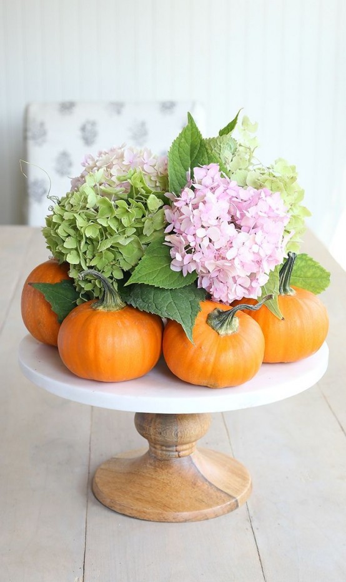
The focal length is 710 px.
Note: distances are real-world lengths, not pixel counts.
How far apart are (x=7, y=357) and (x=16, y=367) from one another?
6 cm

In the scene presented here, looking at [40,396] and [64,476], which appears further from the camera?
[40,396]

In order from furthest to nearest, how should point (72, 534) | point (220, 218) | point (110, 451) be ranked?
point (110, 451) → point (72, 534) → point (220, 218)

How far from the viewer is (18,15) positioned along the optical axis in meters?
2.79

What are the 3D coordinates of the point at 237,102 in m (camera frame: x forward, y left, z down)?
(2.92, -0.26, -0.77)

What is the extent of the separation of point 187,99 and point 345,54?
0.66m

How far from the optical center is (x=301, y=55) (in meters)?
2.89

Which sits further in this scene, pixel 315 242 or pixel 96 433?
pixel 315 242

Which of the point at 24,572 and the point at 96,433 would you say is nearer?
the point at 24,572

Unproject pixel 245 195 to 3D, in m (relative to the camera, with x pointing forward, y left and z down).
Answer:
(0.84, -0.09, -0.11)

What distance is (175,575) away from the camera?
89 cm

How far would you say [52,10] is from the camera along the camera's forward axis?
2.78 metres

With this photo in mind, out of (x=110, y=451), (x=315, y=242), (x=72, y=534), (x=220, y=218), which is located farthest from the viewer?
(x=315, y=242)

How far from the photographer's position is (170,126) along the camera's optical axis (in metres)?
2.60

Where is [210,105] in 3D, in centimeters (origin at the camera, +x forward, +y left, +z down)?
(293, -15, -76)

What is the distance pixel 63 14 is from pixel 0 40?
10.8 inches

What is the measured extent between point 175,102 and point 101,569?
2.00m

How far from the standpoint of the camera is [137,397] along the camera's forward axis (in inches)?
32.9

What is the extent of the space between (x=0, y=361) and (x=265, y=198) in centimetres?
97

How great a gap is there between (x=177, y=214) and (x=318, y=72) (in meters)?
2.28

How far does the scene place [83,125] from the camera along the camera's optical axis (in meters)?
2.53

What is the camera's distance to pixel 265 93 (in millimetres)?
2914

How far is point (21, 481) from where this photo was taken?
3.76 ft
